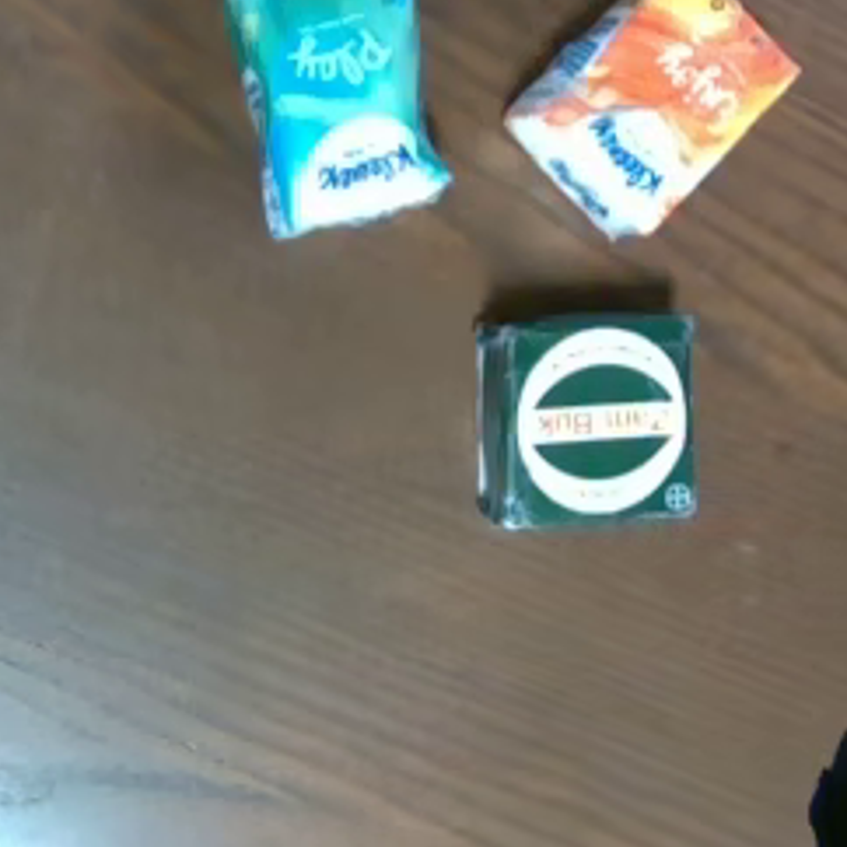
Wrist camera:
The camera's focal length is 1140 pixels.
The z-distance from the camera to the teal sachet at pixel 334,85 is 31.3 cm.
The distance from the camera to the dark-green box is 34.2 cm.
The real width of the orange sachet at pixel 652,85 is roughly 7.4 cm.
